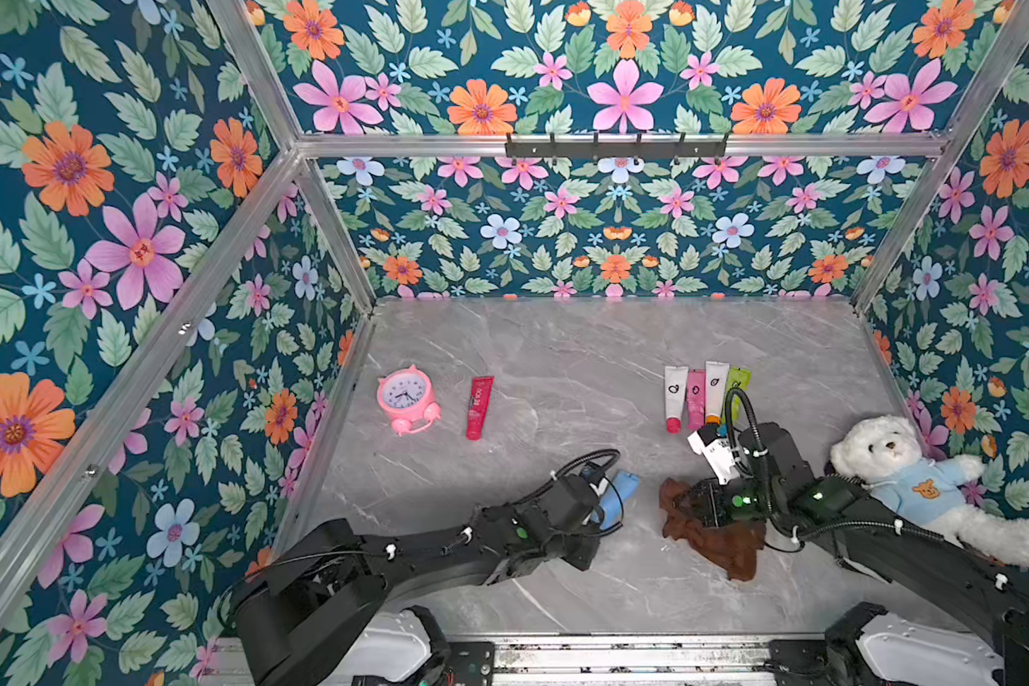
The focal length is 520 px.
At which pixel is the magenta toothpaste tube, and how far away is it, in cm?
(482, 388), 105.5 cm
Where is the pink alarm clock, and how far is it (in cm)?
(406, 395), 102.6 cm
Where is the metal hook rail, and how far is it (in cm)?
(553, 148), 93.2 cm
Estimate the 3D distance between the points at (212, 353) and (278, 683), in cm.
55.5
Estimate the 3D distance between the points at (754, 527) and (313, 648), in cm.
54.9
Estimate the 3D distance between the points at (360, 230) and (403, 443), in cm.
47.3
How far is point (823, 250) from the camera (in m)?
1.155
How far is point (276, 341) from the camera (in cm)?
93.5
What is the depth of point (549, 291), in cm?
123.8
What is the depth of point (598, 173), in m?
1.011
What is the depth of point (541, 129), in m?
0.937
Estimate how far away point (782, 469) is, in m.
0.649
